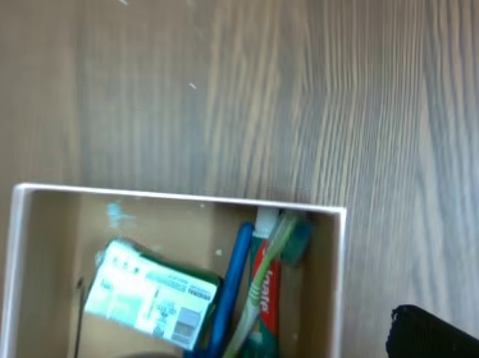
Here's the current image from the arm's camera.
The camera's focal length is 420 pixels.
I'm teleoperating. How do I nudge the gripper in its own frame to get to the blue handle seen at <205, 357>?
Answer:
Right 0.013 m, down 0.188 m, forward 0.147 m.
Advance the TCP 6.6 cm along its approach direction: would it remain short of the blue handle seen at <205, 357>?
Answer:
Yes.
